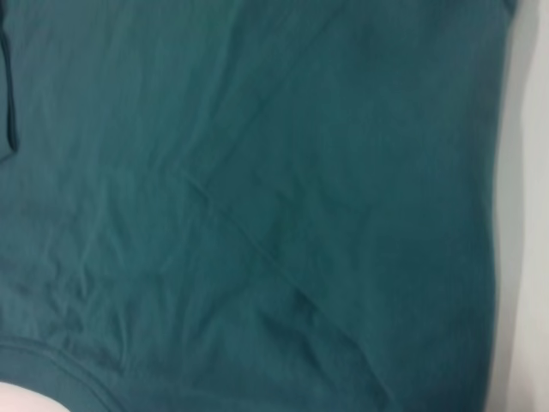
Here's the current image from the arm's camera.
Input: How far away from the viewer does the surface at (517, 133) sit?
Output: Approximately 20 centimetres.
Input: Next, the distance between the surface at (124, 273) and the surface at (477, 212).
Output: Close to 19 centimetres.
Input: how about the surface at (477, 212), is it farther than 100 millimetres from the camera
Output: Yes
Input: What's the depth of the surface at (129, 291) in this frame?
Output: About 29 centimetres from the camera.
